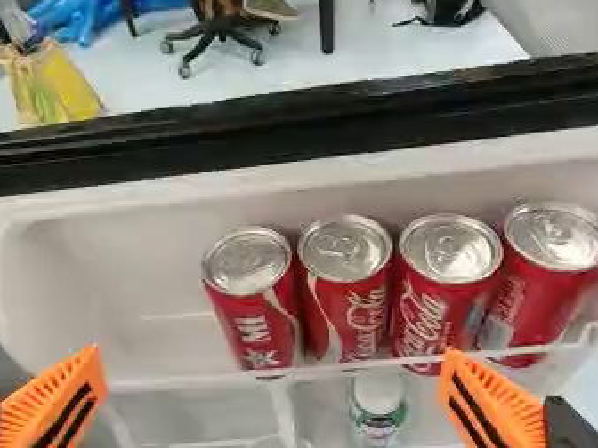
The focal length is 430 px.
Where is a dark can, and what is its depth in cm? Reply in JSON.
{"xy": [561, 248], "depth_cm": 22.3}
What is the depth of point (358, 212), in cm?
26.1
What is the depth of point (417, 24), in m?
2.252
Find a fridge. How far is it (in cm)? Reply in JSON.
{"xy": [86, 223], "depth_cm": 27.0}
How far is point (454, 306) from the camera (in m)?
0.230
